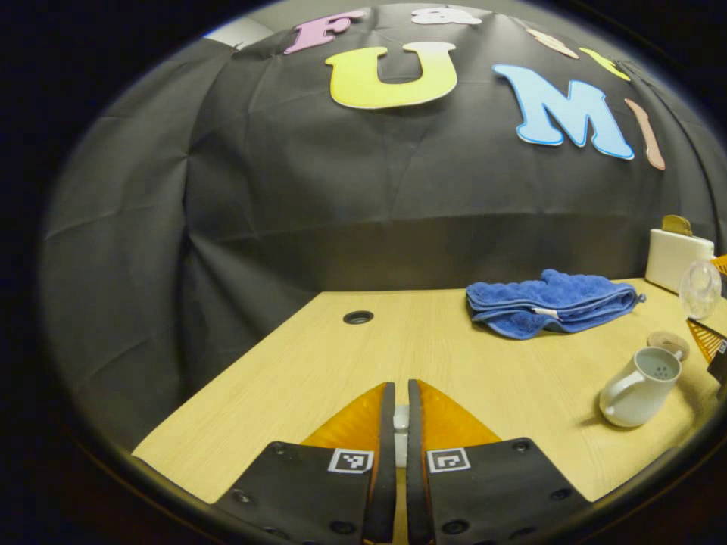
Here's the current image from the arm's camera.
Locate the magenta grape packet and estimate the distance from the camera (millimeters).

no magenta grape packet visible

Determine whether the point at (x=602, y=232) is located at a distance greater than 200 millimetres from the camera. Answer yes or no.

yes

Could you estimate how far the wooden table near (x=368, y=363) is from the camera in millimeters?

299 millimetres

